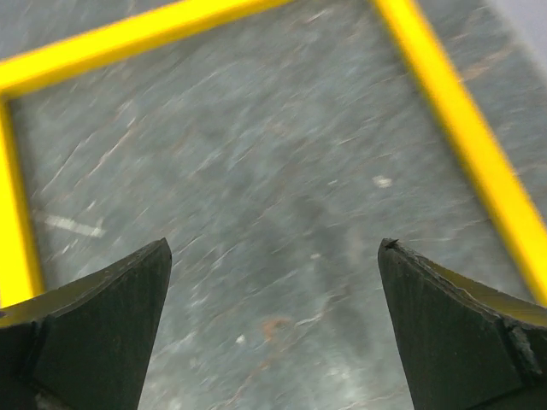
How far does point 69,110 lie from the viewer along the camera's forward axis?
0.288 metres

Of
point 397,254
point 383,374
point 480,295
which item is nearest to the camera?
point 480,295

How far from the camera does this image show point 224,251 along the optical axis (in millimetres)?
253

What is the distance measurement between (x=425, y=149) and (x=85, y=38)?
0.269 m

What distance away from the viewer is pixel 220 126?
278 millimetres

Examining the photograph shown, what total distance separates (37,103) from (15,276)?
0.453ft

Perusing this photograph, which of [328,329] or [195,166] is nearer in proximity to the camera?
[328,329]

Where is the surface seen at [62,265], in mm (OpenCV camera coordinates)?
(-146, 42, 256)

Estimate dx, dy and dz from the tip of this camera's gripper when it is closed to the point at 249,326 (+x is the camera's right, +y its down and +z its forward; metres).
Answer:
(-0.016, 0.062, 0.090)

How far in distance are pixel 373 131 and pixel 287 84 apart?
7.4 cm

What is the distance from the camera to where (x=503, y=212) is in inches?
9.46

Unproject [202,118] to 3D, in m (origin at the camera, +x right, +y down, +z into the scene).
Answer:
(-0.054, -0.066, 0.280)

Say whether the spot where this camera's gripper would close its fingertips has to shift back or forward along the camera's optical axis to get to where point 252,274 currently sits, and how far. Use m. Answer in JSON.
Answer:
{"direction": "forward", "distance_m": 0.099}

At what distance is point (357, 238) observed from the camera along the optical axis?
0.251 metres

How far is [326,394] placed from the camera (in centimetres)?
22.6

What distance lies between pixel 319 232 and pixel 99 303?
0.586 feet

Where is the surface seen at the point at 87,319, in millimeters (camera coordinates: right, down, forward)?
(-43, 26, 85)

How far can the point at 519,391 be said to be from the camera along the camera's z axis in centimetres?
6.4

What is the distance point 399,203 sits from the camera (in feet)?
0.839

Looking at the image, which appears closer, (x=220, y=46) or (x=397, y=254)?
(x=397, y=254)

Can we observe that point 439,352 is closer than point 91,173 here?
Yes

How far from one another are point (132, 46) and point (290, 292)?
22.4cm

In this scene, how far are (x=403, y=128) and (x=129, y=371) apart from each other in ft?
0.778

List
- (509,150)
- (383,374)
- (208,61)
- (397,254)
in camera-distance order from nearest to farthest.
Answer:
(397,254) → (383,374) → (509,150) → (208,61)

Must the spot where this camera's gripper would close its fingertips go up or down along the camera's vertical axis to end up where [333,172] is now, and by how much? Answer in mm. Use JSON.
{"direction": "up", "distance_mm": 40}

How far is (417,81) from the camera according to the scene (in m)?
0.279

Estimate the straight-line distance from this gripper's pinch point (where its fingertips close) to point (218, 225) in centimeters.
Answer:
11.5
